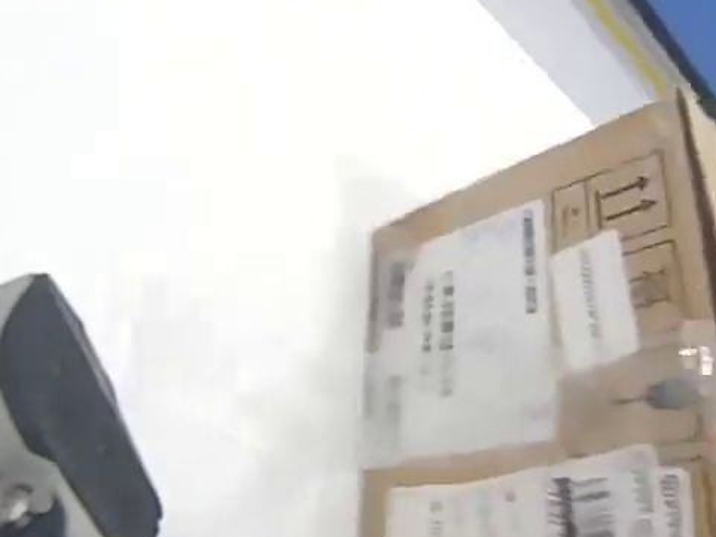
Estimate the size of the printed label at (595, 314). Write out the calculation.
Real size ≈ 4.6 cm
Endpoints: (581, 243), (605, 363)
Size in pixels = √((605 − 581)² + (363 − 243)²) = 122 px
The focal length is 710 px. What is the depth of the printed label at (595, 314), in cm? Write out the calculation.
Depth = focal length × real size ÷ size in pixels = 710 × 4.6 ÷ 122 = 26.8 cm
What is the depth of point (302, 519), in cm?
28.7
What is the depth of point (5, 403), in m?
0.081
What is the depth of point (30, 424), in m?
0.084
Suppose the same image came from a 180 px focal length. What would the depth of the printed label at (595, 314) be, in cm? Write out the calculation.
Depth = focal length × real size ÷ size in pixels = 180 × 4.6 ÷ 122 = 6.8 cm
